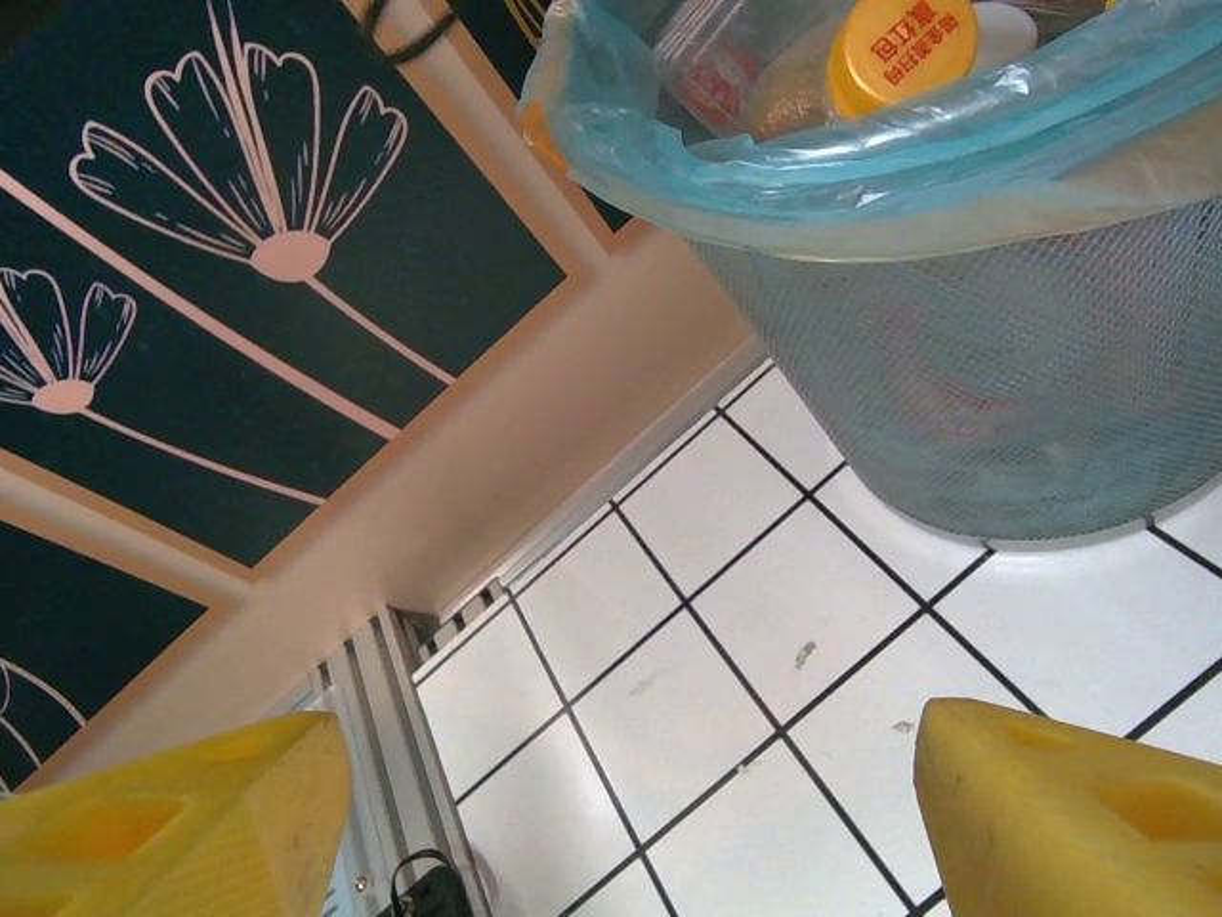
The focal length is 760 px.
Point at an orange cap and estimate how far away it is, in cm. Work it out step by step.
Pixel: (898, 54)
Edges: (827, 60), (974, 60)
Size in pixels = 974 - 827 = 147 px
Real size ≈ 3.1 cm
Distance from the camera = focal length * real size / size in pixels = 760 * 3.1 / 147 = 16.0 cm
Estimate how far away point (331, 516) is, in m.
0.544
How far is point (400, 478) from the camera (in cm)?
55.1
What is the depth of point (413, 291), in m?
0.476
